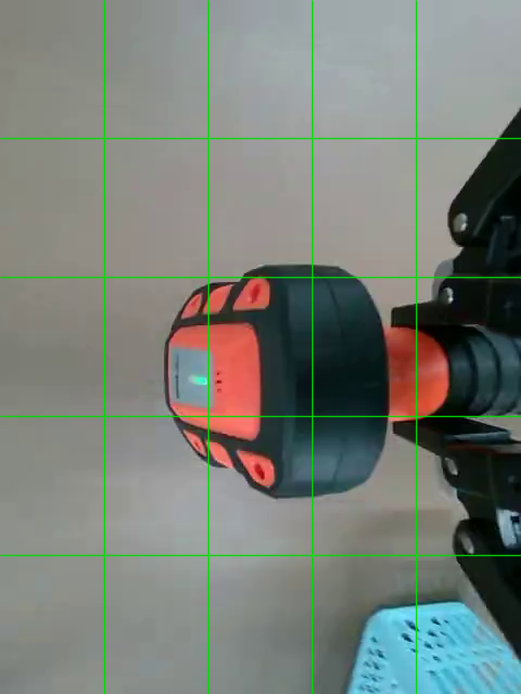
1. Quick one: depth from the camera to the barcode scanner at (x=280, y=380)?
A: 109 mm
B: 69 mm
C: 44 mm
A: 109 mm
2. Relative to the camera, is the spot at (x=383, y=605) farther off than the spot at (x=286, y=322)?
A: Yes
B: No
A: Yes
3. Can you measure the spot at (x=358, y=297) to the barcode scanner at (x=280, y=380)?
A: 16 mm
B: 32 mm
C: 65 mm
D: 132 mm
B: 32 mm
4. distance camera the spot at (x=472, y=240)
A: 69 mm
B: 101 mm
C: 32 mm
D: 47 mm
B: 101 mm
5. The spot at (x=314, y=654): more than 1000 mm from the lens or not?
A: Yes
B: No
B: No
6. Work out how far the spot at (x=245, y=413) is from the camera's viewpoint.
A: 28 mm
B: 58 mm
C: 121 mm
C: 121 mm
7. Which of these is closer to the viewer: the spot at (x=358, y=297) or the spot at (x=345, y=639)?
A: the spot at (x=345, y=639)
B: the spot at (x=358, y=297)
B: the spot at (x=358, y=297)
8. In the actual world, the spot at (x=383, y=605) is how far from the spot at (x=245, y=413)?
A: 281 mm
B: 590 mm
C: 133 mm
B: 590 mm
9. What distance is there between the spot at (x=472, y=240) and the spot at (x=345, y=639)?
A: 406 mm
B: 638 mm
B: 638 mm
